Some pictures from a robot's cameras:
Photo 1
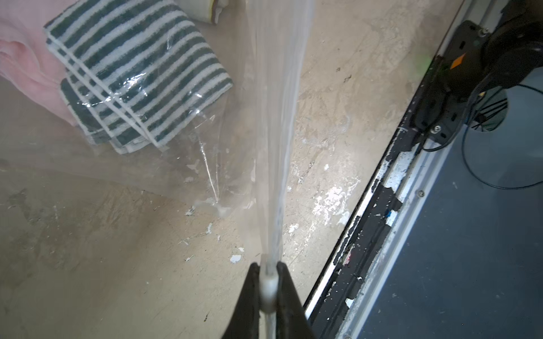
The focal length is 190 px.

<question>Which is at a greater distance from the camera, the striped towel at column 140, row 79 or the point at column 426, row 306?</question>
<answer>The point at column 426, row 306.</answer>
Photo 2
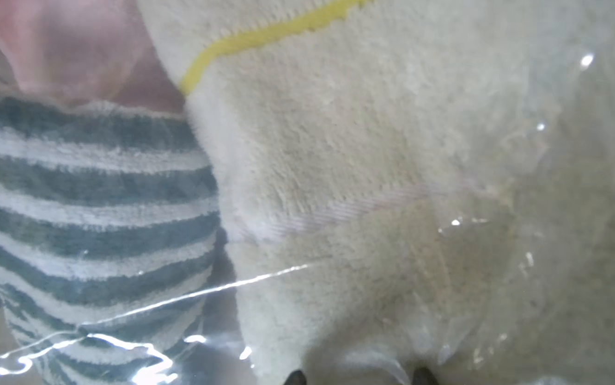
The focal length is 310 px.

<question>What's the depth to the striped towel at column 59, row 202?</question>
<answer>0.099 meters.</answer>
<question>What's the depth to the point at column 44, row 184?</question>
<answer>0.098 meters.</answer>
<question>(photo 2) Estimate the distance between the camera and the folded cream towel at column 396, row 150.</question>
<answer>0.076 meters.</answer>
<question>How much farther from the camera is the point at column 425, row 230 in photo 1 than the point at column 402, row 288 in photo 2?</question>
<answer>0.226 meters.</answer>
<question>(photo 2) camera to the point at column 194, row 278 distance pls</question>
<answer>0.122 meters.</answer>
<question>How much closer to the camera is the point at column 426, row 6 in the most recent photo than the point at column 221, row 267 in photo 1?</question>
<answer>0.232 meters.</answer>
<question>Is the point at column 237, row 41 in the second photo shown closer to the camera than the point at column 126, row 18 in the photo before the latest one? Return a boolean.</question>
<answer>True</answer>
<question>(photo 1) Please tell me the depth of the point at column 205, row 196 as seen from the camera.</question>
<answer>0.300 meters.</answer>
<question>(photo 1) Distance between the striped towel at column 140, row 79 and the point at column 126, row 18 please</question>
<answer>0.066 meters.</answer>
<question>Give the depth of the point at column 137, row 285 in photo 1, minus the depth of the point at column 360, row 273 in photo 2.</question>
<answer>0.202 meters.</answer>
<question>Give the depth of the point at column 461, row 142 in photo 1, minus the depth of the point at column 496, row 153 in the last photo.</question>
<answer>0.254 meters.</answer>
